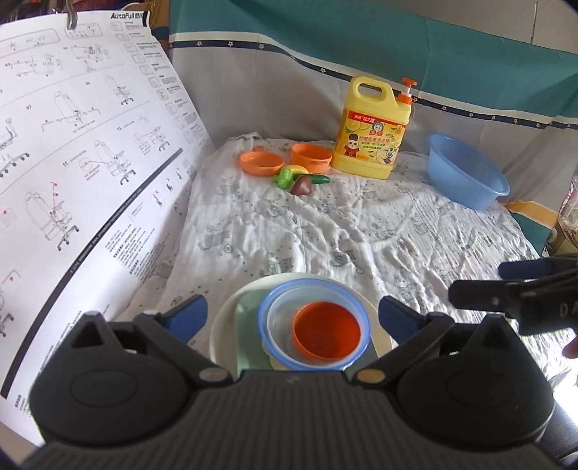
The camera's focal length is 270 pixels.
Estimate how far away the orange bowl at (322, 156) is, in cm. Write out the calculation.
Real size ≈ 8.5 cm
Opposite edges: (291, 151), (329, 164)
Size in the image = √((329 − 291)² + (164 − 151)²) = 40 px
Depth = focal length × real size ÷ size in the image = 270 × 8.5 ÷ 40 = 57.4 cm
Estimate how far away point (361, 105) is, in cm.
51.1
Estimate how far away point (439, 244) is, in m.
0.455
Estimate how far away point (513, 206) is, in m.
0.683
